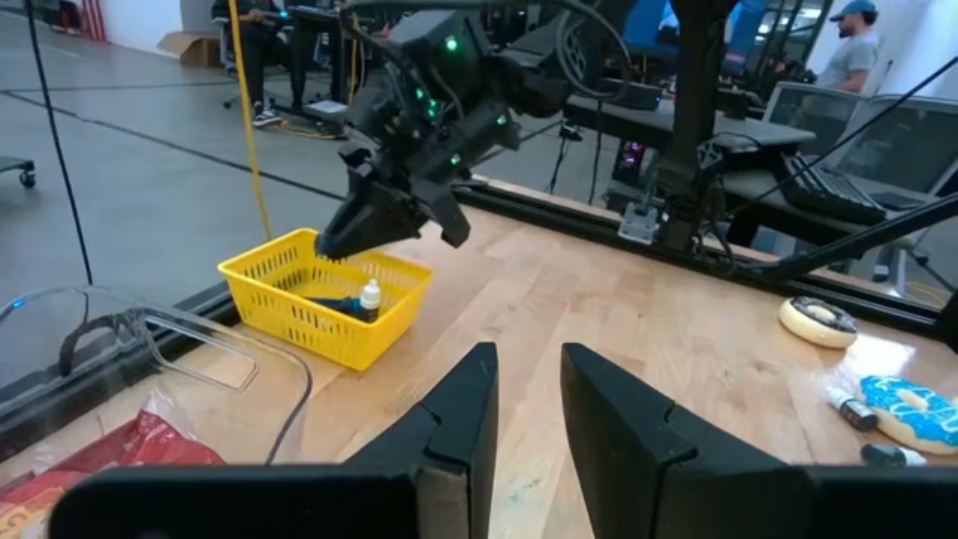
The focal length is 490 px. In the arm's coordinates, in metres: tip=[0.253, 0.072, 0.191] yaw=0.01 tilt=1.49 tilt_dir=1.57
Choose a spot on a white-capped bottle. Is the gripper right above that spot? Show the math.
White-capped bottle: pixel (368, 297)
Going straight down, the gripper lands: below the picture
Gap right in the picture ≈ -0.089 m
Gap up in the picture ≈ 0.290 m
Picture right, in the arm's axes = (cos(yaw), sin(yaw)) = (cos(0.01), sin(0.01)) = (1.000, 0.010)
Picture up, in the arm's axes = (-sin(yaw), cos(yaw)) = (-0.010, 1.000)
Move = gap right * picture right + gap up * picture up = -0.089 * (1.000, 0.010) + 0.290 * (-0.010, 1.000) = (-0.092, 0.289) m
Goal = tip + move = (0.253, 0.072) + (-0.092, 0.289) = (0.161, 0.361) m
Length of the move = sqrt((-0.092)^2 + 0.289^2) = 0.303 m
Lined up (within 0.02 m)? 0.303 >= 0.02, so no
